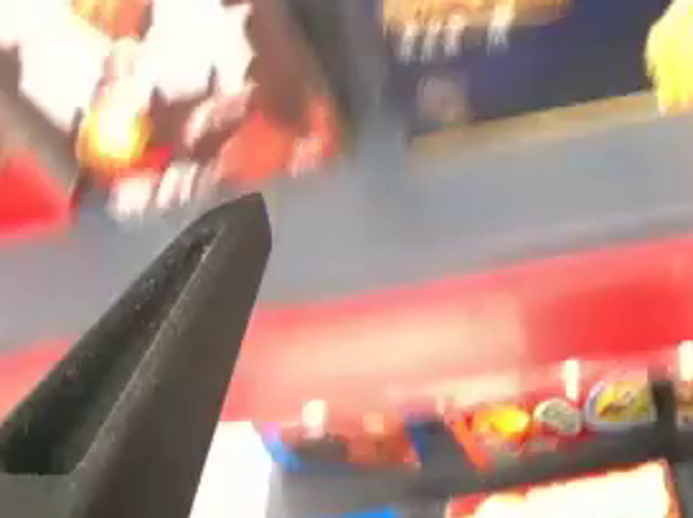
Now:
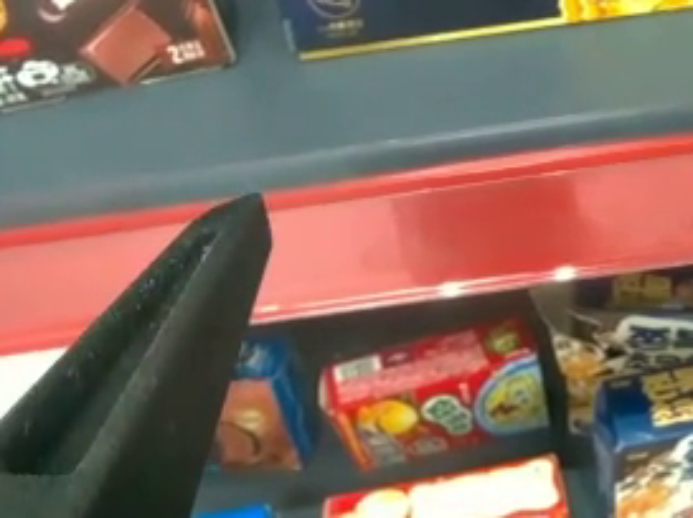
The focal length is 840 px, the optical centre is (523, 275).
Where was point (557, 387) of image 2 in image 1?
[664, 387]
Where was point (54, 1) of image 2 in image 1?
[188, 116]
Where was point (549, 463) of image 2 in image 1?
[660, 467]
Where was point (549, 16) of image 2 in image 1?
[649, 91]
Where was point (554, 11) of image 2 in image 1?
[654, 92]
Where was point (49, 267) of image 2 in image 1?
hidden
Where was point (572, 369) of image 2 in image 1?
[679, 374]
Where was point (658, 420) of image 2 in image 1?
out of view
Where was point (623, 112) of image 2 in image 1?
out of view
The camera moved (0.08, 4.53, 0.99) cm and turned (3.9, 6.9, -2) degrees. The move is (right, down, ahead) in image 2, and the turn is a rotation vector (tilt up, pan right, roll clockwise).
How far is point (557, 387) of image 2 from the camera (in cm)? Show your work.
Match in image 1: (664, 387)
Lens distortion: small
With the camera's turn undone = (664, 387) rotated by (-3.9, -6.9, 2) degrees = (558, 447)
Disparity in y = 447 - 387 = 60 px
Pixels from centre = 447 - 275 = 172 px
Depth = (focal length · move down - pixels from centre · move ahead) / disparity = (840 · 4.53 - 172 · 0.99) / 60 = (3805.2 - 170.28) / 60 = 3634.92 / 60 = 60.6 cm
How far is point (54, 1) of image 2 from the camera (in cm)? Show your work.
Match in image 1: (188, 116)
Lens distortion: small
With the camera's turn undone = (188, 116) rotated by (-3.9, -6.9, 2) degrees = (74, 153)
Disparity in y = 153 - 1 = 152 px
Pixels from centre = 153 - 275 = -122 px
Depth = (focal length · move down - pixels from centre · move ahead) / disparity = (840 · 4.53 - (-122) · 0.99) / 152 = (3805.2 - (-120.78)) / 152 = 3925.98 / 152 = 25.8 cm
